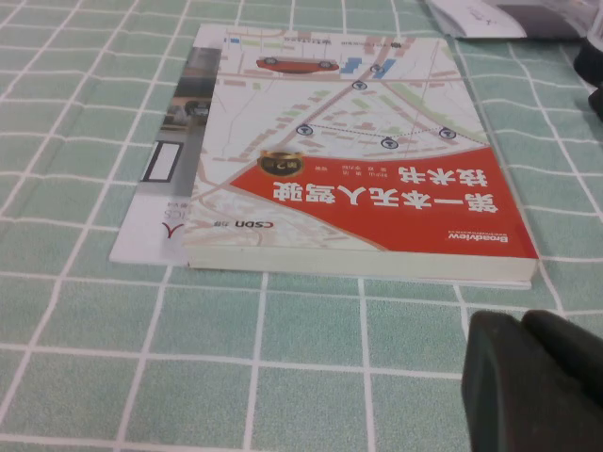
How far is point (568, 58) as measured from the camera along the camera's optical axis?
51.8 cm

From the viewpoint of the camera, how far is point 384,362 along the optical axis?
26.2cm

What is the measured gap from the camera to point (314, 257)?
294 millimetres

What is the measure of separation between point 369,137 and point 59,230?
7.65 inches

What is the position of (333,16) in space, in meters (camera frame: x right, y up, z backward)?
(0.037, 0.214, -0.564)

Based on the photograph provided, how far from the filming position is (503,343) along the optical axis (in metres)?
0.10

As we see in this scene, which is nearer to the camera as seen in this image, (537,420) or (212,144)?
(537,420)

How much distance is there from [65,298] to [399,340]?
0.535 ft

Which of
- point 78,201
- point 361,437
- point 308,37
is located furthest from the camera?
point 308,37

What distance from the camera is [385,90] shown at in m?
0.42

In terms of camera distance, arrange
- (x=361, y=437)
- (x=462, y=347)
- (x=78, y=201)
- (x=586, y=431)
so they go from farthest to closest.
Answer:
(x=78, y=201)
(x=462, y=347)
(x=361, y=437)
(x=586, y=431)

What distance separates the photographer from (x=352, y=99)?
0.40m

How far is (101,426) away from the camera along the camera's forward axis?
9.11 inches

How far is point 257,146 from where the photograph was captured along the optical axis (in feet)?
1.16

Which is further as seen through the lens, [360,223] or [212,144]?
[212,144]

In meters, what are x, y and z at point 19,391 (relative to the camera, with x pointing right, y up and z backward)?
(-0.116, -0.066, -0.241)

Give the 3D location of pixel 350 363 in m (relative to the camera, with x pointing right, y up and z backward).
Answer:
(0.025, -0.059, -0.261)

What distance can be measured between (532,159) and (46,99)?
0.35 m

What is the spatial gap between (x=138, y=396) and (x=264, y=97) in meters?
0.23

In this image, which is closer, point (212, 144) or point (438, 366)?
point (438, 366)

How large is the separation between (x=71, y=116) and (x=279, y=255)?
209mm

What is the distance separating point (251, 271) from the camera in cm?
30.0

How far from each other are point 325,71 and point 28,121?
215 millimetres
